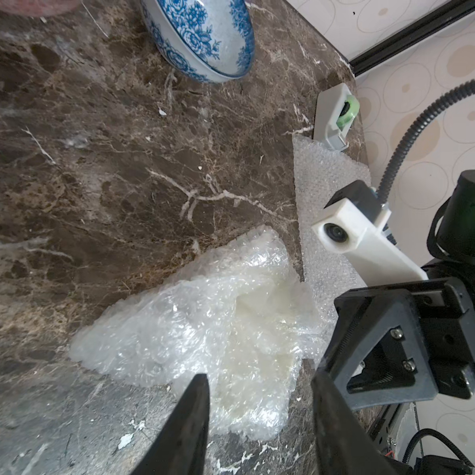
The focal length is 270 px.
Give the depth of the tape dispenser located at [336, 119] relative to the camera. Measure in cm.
45.2 cm

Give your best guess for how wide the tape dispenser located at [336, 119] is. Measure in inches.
2.7 in

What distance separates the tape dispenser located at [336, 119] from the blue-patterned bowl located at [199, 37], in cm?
26.2 cm

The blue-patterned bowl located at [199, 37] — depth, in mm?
275 mm

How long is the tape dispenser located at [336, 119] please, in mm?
111 mm

